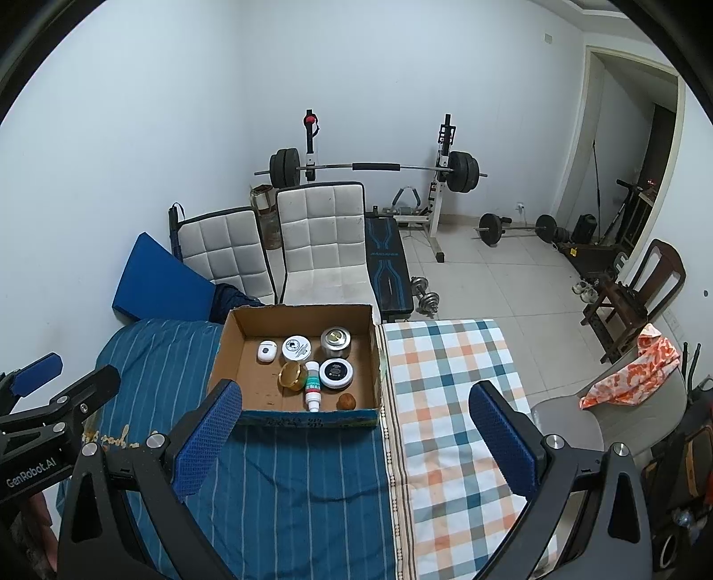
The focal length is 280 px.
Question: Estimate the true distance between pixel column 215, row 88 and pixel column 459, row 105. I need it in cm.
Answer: 173.6 cm

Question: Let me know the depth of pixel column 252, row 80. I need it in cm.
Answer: 139.7 cm

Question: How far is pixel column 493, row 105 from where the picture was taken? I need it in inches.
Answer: 62.6 in

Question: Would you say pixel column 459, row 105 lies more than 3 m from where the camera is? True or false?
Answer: false

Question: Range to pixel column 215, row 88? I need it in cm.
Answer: 104.0 cm

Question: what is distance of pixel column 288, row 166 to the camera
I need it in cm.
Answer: 164.1 cm

